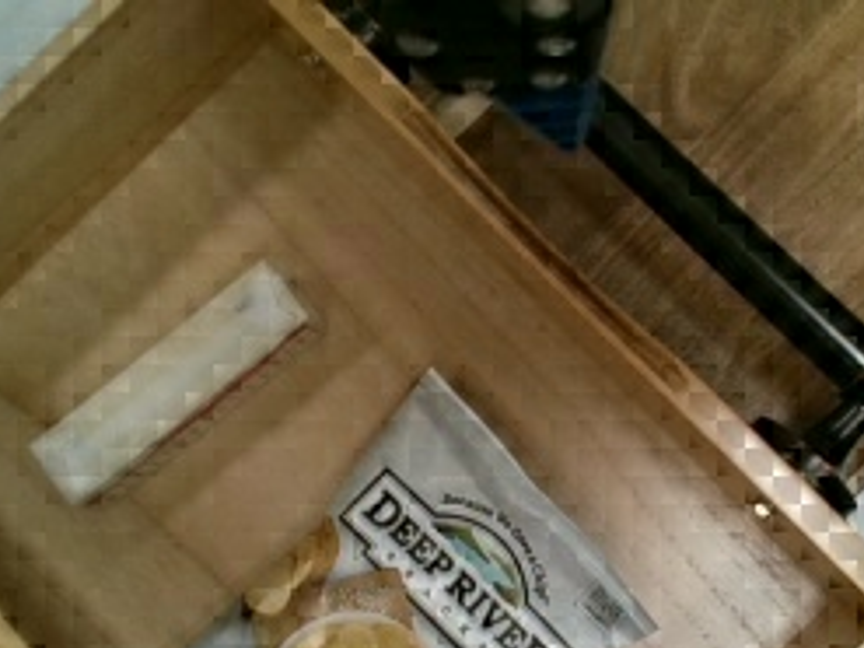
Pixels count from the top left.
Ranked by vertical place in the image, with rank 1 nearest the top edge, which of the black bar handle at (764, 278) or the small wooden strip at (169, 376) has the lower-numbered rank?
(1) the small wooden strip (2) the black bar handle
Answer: 2
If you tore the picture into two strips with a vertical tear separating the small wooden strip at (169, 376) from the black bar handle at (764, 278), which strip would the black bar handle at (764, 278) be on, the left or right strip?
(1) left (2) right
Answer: 2
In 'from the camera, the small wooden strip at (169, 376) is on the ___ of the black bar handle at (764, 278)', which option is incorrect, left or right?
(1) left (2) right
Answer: 2
